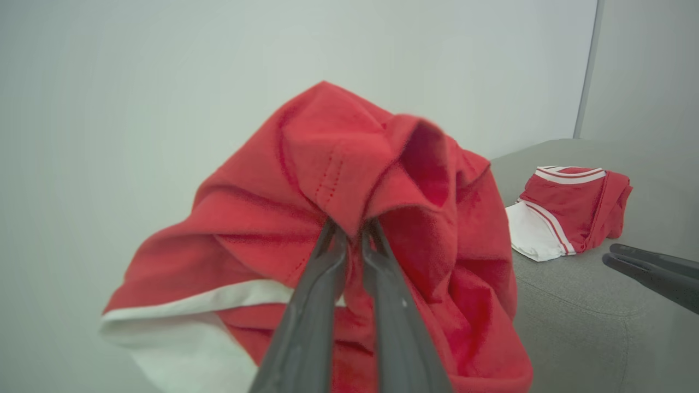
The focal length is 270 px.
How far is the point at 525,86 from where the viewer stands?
99.4cm

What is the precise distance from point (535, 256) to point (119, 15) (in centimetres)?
72.8

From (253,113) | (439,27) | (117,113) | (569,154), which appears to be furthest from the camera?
(569,154)

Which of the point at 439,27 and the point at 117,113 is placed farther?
the point at 439,27

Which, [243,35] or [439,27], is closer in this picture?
[243,35]

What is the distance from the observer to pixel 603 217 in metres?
0.398

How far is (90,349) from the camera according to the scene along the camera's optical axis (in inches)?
18.55

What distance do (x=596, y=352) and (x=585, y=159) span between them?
0.744 metres

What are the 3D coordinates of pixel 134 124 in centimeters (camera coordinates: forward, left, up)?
(41.1, 34.9, 13.9)

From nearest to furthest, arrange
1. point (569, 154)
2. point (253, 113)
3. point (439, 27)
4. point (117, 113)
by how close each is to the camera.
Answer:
point (117, 113) → point (253, 113) → point (439, 27) → point (569, 154)

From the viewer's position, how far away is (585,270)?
0.389 meters

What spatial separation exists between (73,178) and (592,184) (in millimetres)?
828

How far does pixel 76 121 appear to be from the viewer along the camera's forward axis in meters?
0.370

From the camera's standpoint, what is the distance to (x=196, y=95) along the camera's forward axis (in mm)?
446

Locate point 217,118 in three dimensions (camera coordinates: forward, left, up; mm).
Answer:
(476, 244, 167)

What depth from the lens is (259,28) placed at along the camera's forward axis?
45.8 cm

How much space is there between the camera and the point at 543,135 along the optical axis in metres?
1.217

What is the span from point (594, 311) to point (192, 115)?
2.273 ft

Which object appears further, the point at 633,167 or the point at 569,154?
the point at 569,154

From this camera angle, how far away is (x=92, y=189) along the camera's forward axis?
1.333ft

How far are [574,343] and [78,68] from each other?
2.637 feet

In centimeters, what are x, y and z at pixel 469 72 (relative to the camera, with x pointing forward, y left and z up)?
(79.1, -36.3, 41.9)

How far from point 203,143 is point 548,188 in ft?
2.050
